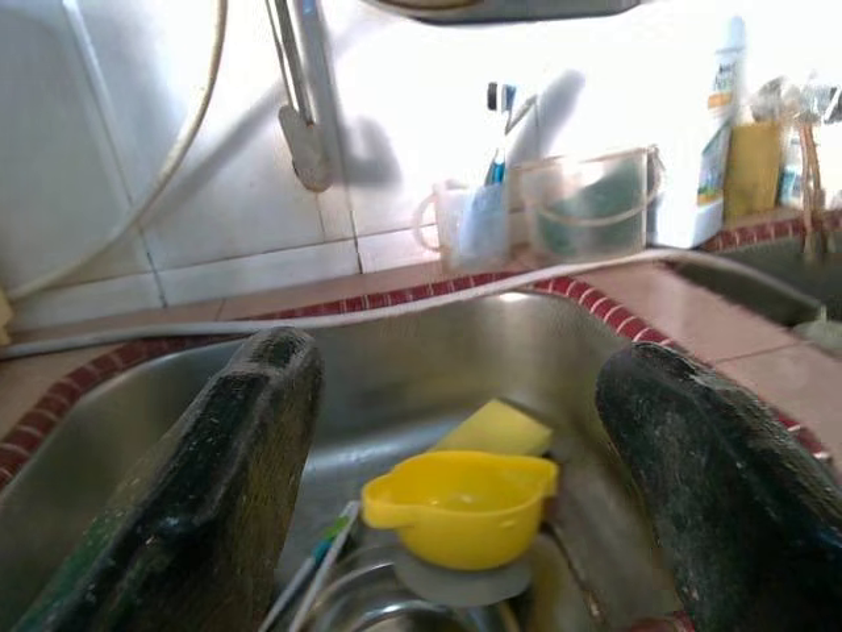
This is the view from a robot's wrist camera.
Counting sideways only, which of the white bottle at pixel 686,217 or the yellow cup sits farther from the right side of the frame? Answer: The yellow cup.
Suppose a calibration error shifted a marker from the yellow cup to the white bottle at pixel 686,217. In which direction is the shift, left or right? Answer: Right.
